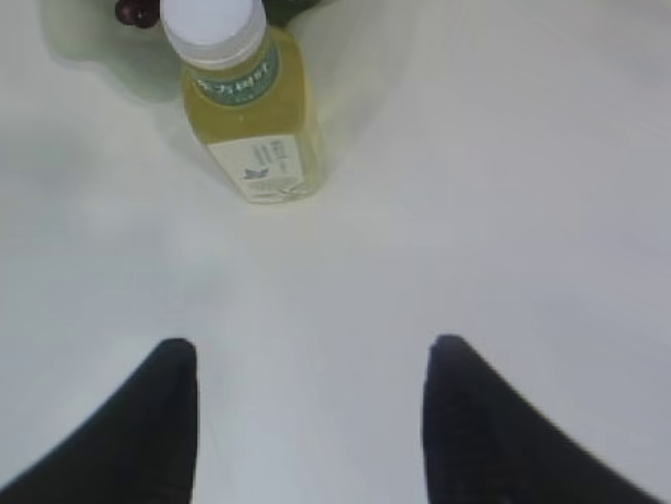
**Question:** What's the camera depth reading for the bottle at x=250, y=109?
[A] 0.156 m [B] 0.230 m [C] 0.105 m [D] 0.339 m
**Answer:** D

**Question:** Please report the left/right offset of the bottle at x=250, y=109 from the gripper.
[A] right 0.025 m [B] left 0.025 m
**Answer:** B

